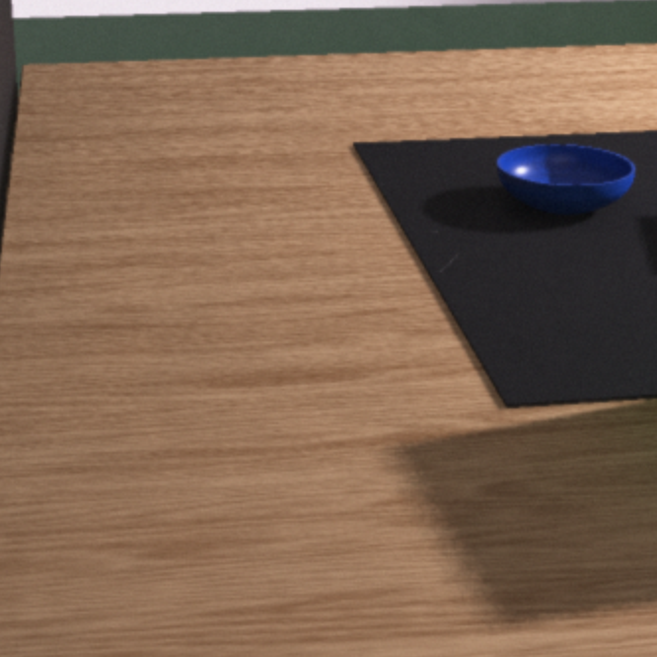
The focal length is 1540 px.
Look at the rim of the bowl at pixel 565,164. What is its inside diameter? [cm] 8.6 cm.
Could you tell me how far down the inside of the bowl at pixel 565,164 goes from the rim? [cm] 2.4 cm.
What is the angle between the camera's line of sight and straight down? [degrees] 66°.
